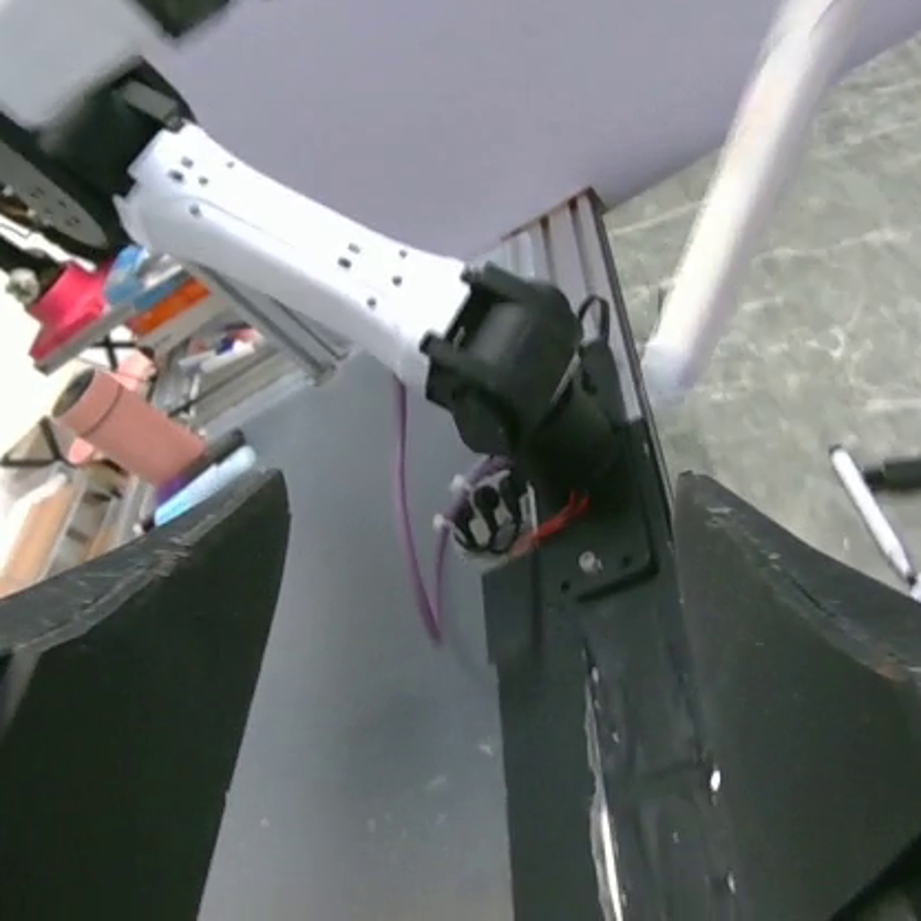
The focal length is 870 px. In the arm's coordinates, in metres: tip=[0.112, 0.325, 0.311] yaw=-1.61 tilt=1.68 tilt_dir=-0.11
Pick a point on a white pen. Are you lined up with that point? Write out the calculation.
White pen: pixel (840, 458)
Where the gripper would land if lowered vertically: right of the image
Gap right in the image ≈ 0.024 m (measured in the arm's xy plane; from this camera angle, the point appears left of the landing spot)
Gap up in the image ≈ 0.212 m
Image right, in the arm's axes = (cos(yaw), sin(yaw)) = (cos(-1.61), sin(-1.61)) = (-0.039, -0.999)
Image up, in the arm's axes = (-sin(yaw), cos(yaw)) = (0.999, -0.039)
Move = gap right × image right + gap up × image up = 0.024 × (-0.039, -0.999) + 0.212 × (0.999, -0.039) = (0.211, -0.032) m
Target = tip + move = (0.112, 0.325) + (0.211, -0.032) = (0.323, 0.293) m
Distance to move = √(0.211² + (-0.032)²) = 0.213 m
Lined up (within 0.02 m)? 0.213 ≥ 0.02, so no
